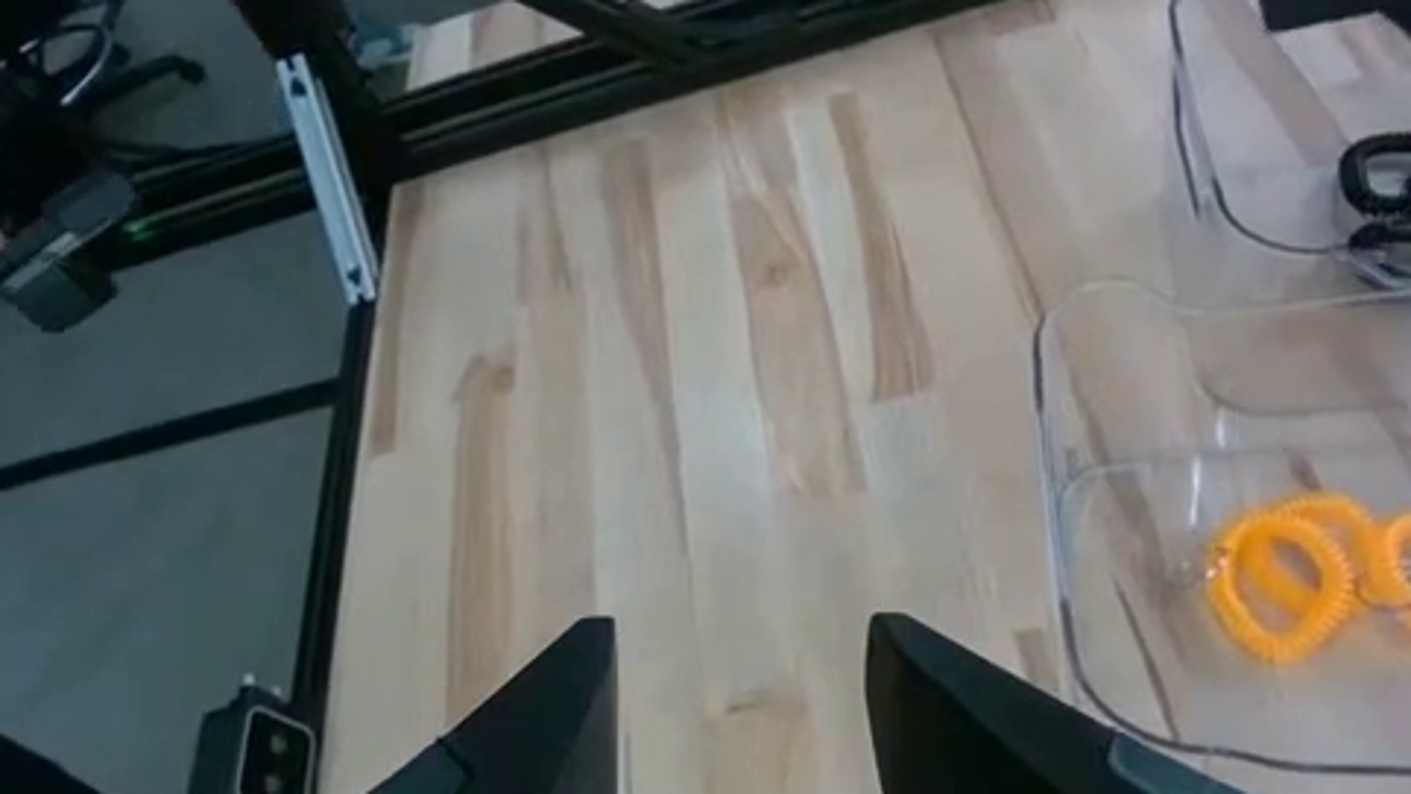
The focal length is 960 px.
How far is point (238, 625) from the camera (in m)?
1.615
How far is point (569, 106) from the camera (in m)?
0.637
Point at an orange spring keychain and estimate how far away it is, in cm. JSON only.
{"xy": [1263, 528], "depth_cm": 36.1}
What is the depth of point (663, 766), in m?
0.401
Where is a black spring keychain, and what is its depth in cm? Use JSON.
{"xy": [1406, 215], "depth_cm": 42.1}
